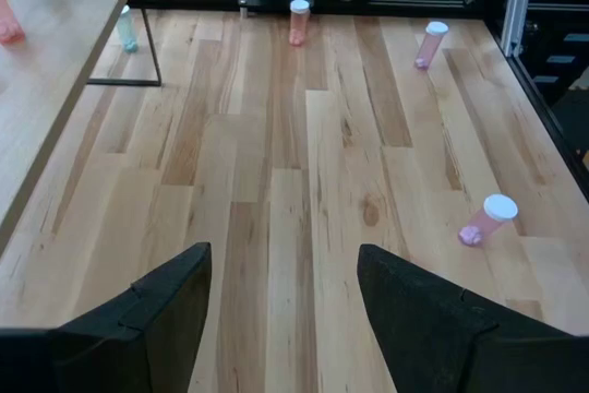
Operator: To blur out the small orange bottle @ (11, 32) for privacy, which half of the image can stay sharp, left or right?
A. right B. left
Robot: A.
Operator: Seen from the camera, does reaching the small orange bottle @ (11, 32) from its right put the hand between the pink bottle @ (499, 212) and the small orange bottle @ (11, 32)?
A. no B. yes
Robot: B.
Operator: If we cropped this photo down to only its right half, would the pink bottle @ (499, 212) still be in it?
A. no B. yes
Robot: B.
